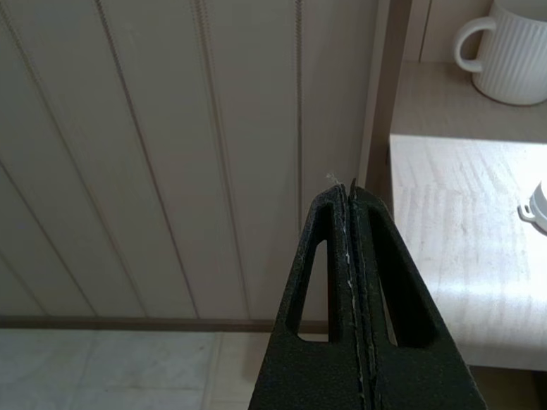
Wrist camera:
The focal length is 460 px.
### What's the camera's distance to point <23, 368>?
That's 42.7in.

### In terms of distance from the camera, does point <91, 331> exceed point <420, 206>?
yes

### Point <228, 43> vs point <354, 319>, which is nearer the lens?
It looks like point <354, 319> is nearer.

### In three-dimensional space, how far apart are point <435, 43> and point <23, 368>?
Close to 43.3in.

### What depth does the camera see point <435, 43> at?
It's roughly 21.2in from the lens.

